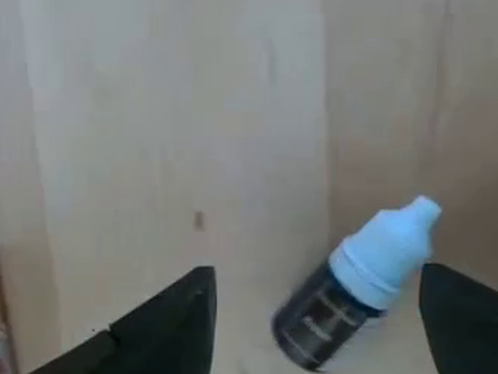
Left or right: which lateral move takes the gripper away from the white cap seen at (376, 258)? Left
Is the perpendicular distance from the small bottle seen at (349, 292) to the gripper's pointing axis greater than 21mm? No
